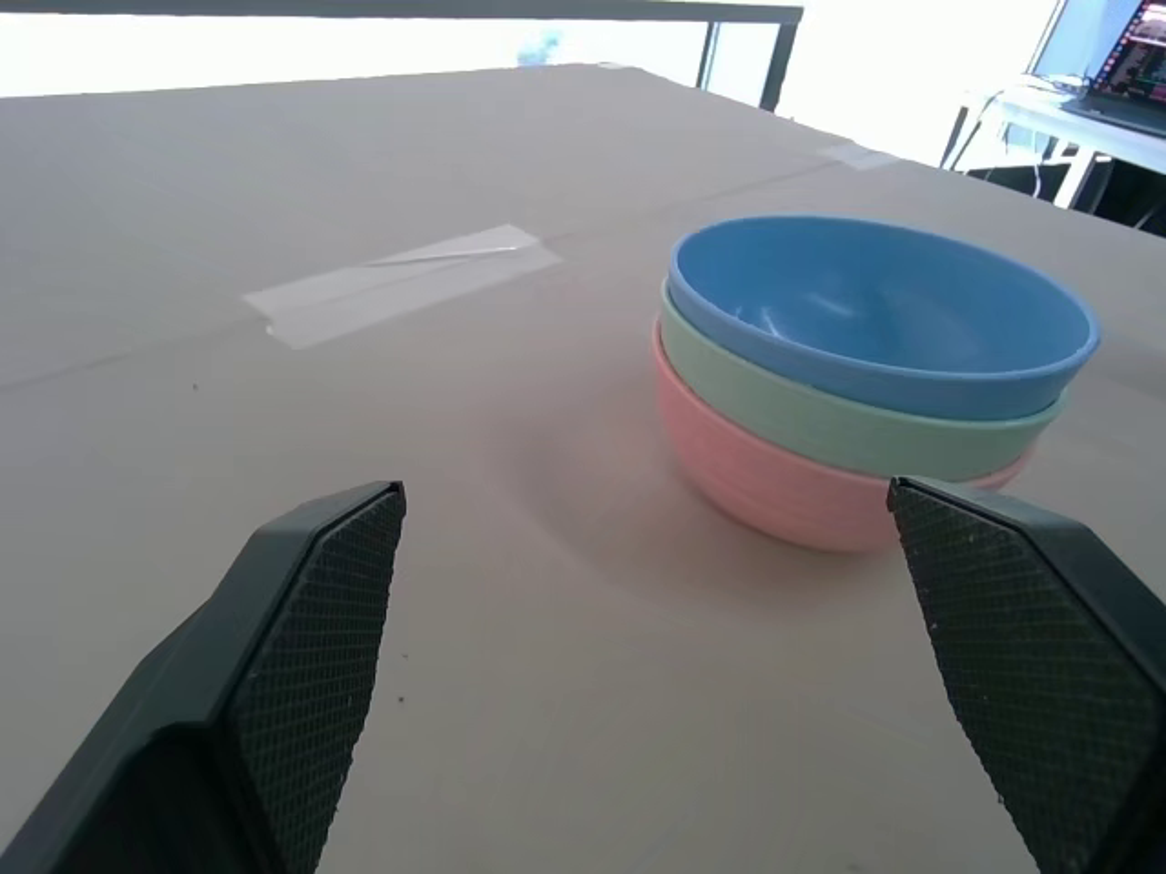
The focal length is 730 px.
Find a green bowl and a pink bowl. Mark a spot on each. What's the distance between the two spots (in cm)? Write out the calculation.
Green bowl: at (828, 423), depth ≈ 19.9 cm
Pink bowl: at (775, 496), depth ≈ 21.6 cm
Offset in the image plane ≈ 2.4 cm
Depth offset = 21.6 − 19.9 = 1.7 cm
Straight-line distance = √(offset in the image plane² + depth offset²) = √(2.4² + 1.7²) = 2.9 cm
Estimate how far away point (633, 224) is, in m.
0.487
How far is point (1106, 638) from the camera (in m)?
0.063
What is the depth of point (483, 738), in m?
0.186
